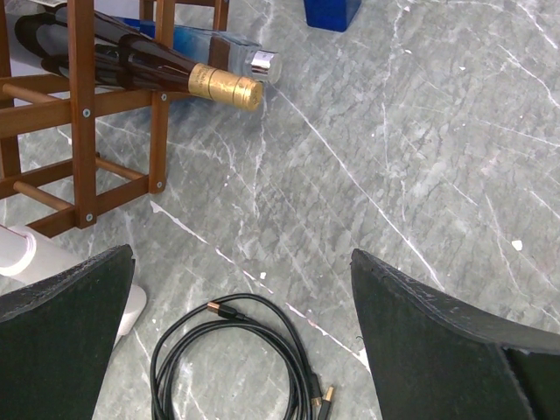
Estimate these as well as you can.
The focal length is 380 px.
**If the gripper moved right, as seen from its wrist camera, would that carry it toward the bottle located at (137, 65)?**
no

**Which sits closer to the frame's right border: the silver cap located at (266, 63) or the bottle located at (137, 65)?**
the silver cap

